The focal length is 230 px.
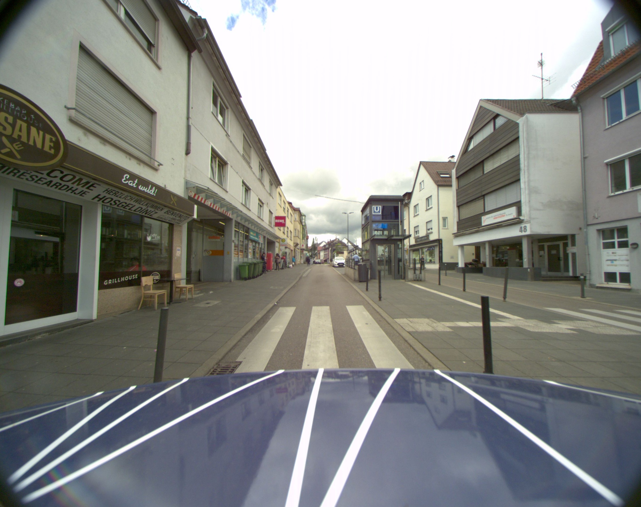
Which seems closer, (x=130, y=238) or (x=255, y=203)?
(x=130, y=238)

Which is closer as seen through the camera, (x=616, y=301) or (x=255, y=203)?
(x=616, y=301)

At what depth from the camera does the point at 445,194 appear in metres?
24.4

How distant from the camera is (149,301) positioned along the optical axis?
5.68 m

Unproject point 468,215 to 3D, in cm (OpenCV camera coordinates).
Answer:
(1290, -355, 1982)

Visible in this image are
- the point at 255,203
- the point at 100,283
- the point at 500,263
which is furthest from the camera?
the point at 500,263

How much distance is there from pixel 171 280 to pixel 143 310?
1.29 m

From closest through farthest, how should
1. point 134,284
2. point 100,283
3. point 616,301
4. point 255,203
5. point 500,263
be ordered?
point 100,283, point 134,284, point 616,301, point 255,203, point 500,263

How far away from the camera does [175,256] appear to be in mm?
7337

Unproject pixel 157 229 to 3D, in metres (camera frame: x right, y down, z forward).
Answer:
(-5.20, -0.82, 7.12)

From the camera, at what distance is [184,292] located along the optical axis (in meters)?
6.91

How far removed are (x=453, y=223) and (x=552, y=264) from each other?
957cm

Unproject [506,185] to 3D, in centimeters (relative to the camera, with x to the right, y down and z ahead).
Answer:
(1265, -482, 1540)

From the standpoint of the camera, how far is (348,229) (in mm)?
34383

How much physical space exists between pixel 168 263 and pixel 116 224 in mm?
1982

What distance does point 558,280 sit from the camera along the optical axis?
13607 mm

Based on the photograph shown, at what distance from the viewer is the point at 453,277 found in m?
17.2

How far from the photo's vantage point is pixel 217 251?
39.7 ft

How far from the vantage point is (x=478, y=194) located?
18.3 meters

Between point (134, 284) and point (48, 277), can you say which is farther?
point (48, 277)

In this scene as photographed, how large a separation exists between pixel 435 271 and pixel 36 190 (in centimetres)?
2594

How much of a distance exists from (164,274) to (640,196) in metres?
17.8

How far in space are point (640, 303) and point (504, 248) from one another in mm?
14722
